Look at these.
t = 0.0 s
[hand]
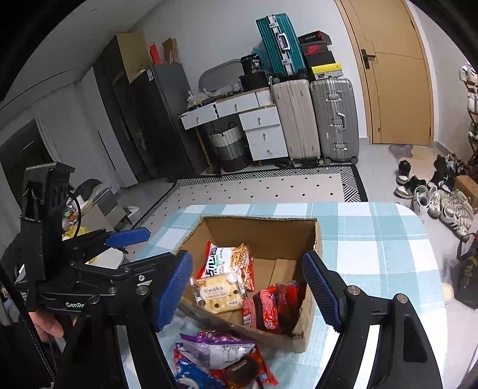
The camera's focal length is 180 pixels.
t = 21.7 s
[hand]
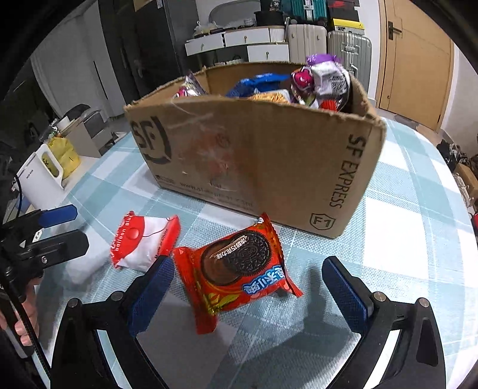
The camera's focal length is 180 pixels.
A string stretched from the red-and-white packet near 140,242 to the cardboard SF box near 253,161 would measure 0.114 m.
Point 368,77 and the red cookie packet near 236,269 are 1.595 m apart.
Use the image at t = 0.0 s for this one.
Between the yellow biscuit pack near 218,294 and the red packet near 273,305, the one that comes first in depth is the red packet.
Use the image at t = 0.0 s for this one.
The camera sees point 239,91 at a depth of 1.471 m.
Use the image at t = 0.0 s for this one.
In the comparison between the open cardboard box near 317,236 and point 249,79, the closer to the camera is the open cardboard box near 317,236.
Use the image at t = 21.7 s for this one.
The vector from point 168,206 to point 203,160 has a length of 0.090 m.
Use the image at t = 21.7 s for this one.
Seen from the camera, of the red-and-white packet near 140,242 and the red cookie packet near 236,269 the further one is the red-and-white packet.
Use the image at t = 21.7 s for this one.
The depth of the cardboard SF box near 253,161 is 0.102 m.
